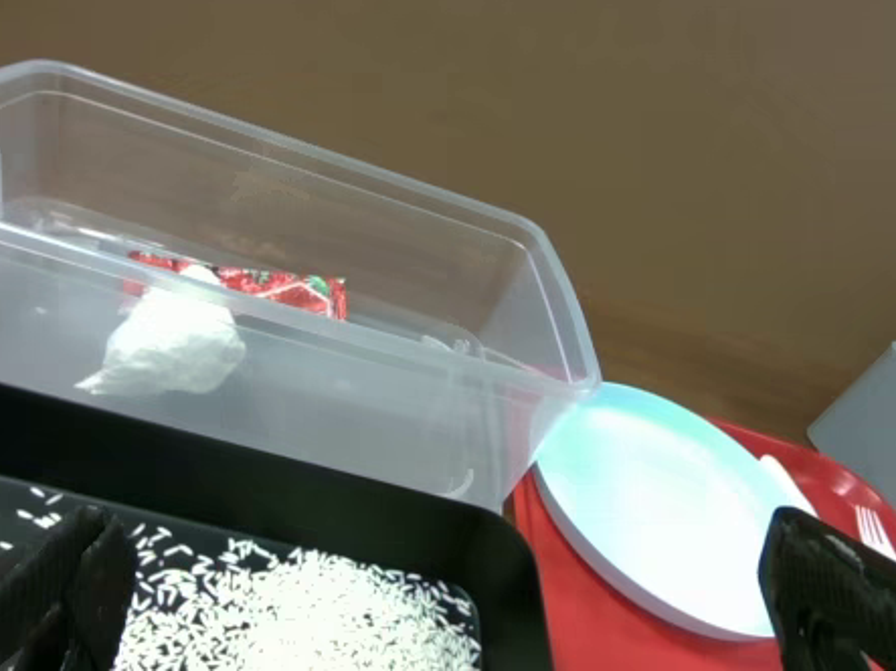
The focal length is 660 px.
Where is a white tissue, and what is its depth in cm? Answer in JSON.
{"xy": [174, 348], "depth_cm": 25.7}
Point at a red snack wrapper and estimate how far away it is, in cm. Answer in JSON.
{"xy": [314, 294], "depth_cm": 41.9}
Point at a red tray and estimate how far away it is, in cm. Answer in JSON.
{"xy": [605, 637], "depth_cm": 30.0}
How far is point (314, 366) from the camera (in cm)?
26.2
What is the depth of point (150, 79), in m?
0.547
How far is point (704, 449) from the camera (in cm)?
42.8
